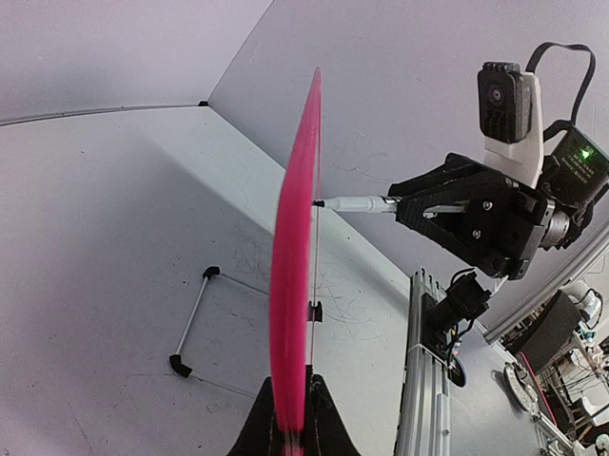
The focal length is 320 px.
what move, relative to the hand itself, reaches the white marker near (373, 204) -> 2 inches to the right, 1 inch up, 4 inches forward
